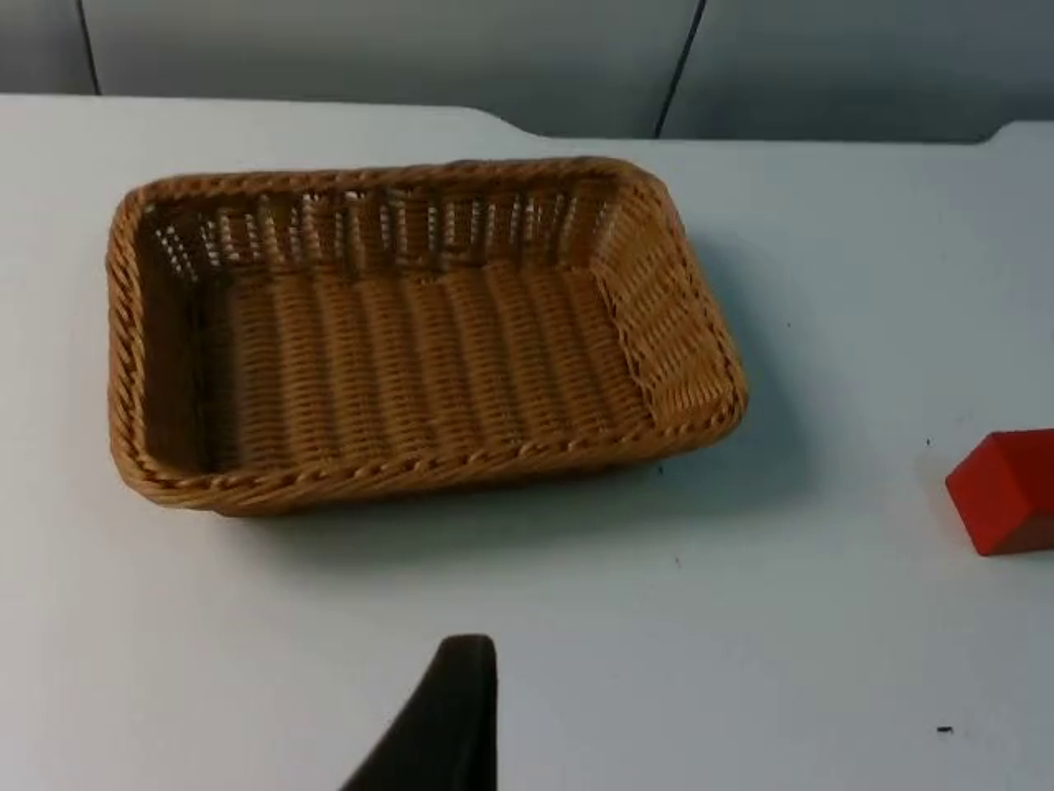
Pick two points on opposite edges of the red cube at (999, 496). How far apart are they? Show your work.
True span: about 6.4 cm
Edges: (999, 432), (999, 552)
Span in the image = 552 - 432 = 120 px
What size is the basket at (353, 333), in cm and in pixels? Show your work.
True span: about 29.5 cm
Edges: (111, 350), (722, 319)
Span in the image = sqrt((722 - 111)^2 + (350 - 319)^2) = 612 px
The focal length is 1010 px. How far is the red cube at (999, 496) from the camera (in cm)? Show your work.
Distance from the camera = focal length * true span / span in the image = 1010 * 6.4 / 120 = 53.9 cm
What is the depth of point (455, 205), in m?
0.568
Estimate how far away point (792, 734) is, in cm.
46.8
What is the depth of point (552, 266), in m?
0.610
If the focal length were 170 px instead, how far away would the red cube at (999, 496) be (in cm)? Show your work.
Distance from the camera = focal length * true span / span in the image = 170 * 6.4 / 120 = 9.1 cm
